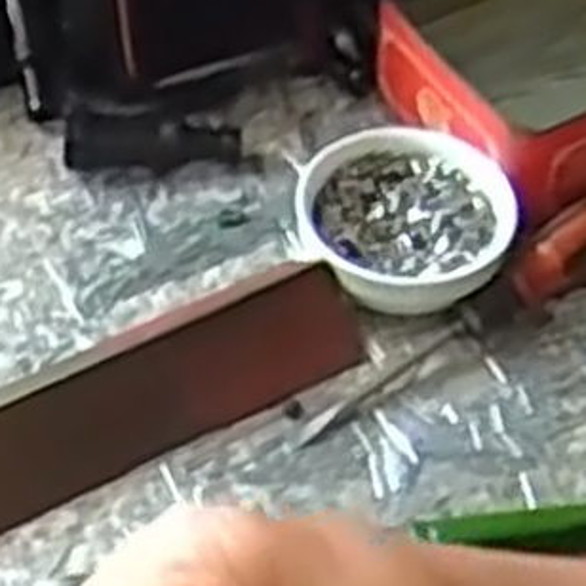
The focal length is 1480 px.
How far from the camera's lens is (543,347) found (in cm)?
50.5

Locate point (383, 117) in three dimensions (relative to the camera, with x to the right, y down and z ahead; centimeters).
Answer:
(3.5, -6.9, 58.3)

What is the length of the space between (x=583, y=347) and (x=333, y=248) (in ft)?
0.291

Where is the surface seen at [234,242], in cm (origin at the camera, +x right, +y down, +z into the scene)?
(-2.1, -1.8, 53.3)

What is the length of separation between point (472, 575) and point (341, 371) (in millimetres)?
272

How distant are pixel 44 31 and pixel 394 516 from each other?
0.241 m

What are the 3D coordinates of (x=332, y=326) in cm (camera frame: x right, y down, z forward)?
(1.3, 1.1, 49.9)

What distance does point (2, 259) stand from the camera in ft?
1.733

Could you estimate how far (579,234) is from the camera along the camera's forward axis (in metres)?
0.505

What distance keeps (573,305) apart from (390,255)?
2.53 inches

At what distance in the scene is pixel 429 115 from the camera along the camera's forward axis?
21.70 inches

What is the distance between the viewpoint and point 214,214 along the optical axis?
0.540 meters

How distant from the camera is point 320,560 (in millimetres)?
218

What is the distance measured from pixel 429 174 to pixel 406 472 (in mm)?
117

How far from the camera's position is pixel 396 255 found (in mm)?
516

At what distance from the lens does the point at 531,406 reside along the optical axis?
0.489m

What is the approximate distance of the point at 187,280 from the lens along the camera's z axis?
522mm

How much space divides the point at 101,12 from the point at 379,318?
156 millimetres
